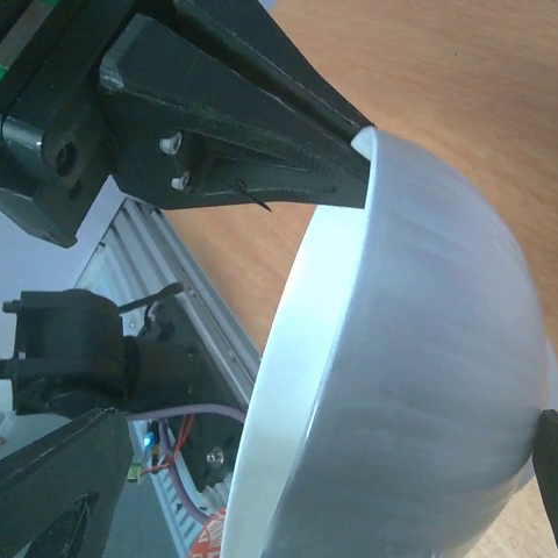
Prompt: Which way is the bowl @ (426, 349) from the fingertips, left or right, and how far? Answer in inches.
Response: 0.6 in right.

